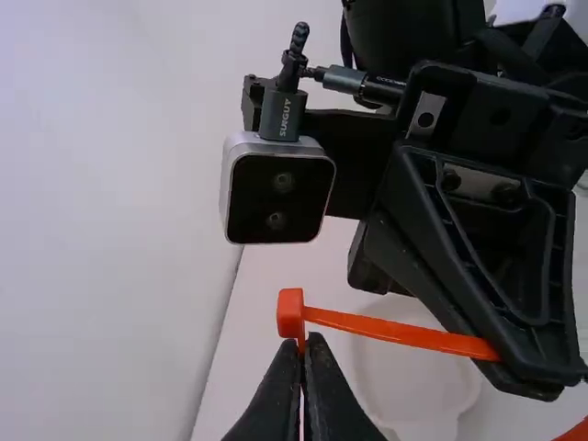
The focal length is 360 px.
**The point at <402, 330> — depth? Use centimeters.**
8.5

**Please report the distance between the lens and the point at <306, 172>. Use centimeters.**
13.8

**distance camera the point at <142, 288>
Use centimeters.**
55.0

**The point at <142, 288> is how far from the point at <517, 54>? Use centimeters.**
54.4

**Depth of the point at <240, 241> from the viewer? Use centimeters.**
14.5

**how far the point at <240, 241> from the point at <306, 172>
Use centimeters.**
3.8

